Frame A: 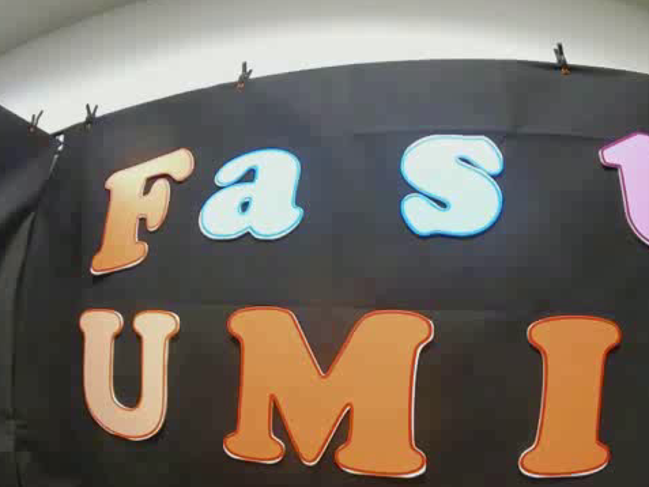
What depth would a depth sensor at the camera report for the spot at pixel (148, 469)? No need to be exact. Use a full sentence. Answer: The spot at pixel (148, 469) has a depth from the camera of 0.73 m.
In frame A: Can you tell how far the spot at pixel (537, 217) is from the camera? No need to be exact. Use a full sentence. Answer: From the lens, the spot at pixel (537, 217) is about 0.72 m away.
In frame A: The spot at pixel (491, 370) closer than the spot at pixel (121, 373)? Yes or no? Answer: Yes.
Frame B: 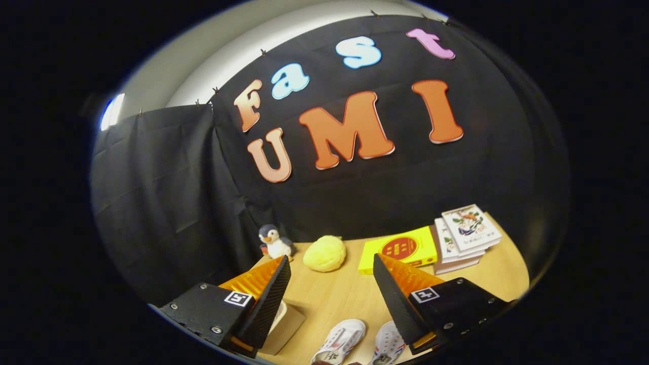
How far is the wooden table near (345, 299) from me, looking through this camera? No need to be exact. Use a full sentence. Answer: From the lens, the wooden table near (345, 299) is about 0.39 m away.
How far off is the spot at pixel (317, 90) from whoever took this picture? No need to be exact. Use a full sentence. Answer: Looking through the camera, the spot at pixel (317, 90) is about 0.62 m away.
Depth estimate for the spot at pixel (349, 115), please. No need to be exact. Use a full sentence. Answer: The depth at the spot at pixel (349, 115) is 0.62 m.
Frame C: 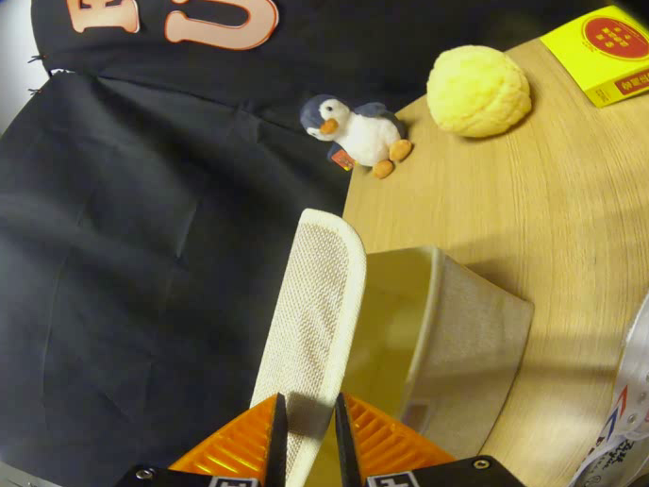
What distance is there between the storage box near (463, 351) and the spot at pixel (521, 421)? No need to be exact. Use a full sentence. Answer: A straight line from the storage box near (463, 351) to the spot at pixel (521, 421) would be 0.16 m long.
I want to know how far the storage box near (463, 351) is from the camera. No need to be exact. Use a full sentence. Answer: The image puts the storage box near (463, 351) at a depth of 0.19 m.
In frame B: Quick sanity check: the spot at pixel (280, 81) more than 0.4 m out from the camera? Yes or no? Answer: Yes.
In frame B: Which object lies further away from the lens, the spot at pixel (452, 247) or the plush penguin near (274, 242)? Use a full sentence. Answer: Comparing how far the spot at pixel (452, 247) and the plush penguin near (274, 242) are from the camera, the farther is the plush penguin near (274, 242).
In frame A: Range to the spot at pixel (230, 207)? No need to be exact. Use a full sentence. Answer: The z-distance from the camera to the spot at pixel (230, 207) is 0.89 m.
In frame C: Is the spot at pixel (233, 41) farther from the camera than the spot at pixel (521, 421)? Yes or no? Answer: Yes.
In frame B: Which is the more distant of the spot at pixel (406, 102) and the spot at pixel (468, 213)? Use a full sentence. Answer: Between the spot at pixel (406, 102) and the spot at pixel (468, 213), the greater distance from the camera belongs to the spot at pixel (406, 102).
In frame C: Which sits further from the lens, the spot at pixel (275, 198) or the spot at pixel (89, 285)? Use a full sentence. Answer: Of the spot at pixel (89, 285) and the spot at pixel (275, 198), the one with the larger depth is the spot at pixel (275, 198).
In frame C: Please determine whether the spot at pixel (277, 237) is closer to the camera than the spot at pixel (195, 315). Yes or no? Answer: No.
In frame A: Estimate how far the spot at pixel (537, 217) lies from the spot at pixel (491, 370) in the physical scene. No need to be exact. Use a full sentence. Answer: distance from the spot at pixel (491, 370) to the spot at pixel (537, 217) is roughly 0.32 m
